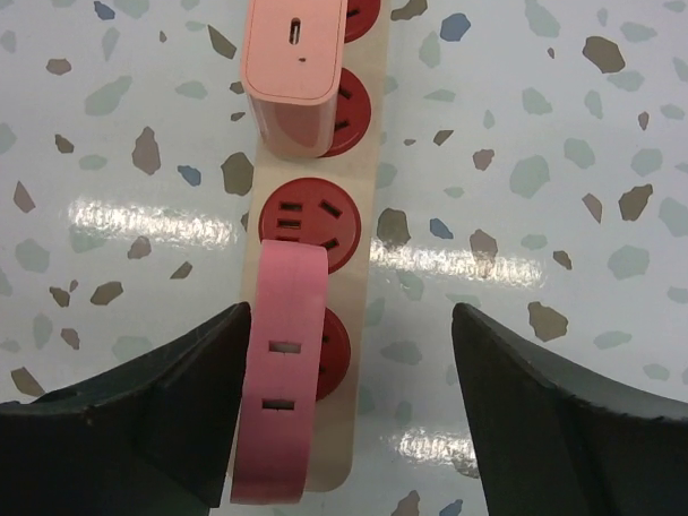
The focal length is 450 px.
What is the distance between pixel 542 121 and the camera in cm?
19.9

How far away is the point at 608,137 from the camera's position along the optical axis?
0.199m

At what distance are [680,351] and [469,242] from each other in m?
0.106

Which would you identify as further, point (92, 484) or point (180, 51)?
point (180, 51)

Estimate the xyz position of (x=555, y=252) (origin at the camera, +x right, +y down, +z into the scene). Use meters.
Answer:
(0.093, -0.002, 0.194)

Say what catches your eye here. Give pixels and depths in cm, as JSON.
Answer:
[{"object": "pink plug", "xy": [281, 379], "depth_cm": 10.8}, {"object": "pale pink adapter", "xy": [295, 62], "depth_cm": 12.1}, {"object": "beige power strip", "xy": [369, 209], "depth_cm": 16.4}]

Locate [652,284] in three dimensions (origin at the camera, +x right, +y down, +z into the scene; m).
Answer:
(0.138, 0.012, 0.193)

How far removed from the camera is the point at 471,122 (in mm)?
199

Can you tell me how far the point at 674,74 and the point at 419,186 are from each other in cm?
13.4

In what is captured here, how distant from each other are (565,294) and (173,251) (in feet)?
0.558

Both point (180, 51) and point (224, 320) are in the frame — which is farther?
point (180, 51)

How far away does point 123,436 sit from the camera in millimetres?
71

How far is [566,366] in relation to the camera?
89 mm

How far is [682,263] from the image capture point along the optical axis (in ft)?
0.637

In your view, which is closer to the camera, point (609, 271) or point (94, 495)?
point (94, 495)

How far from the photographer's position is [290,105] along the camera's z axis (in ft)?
0.397

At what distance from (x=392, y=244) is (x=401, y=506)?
109 mm

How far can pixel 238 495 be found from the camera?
0.106 metres
